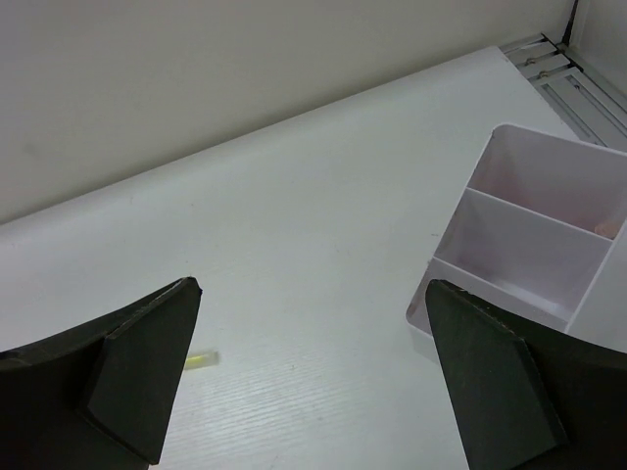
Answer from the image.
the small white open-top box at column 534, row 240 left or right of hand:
right
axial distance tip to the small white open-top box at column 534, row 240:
9.4 centimetres
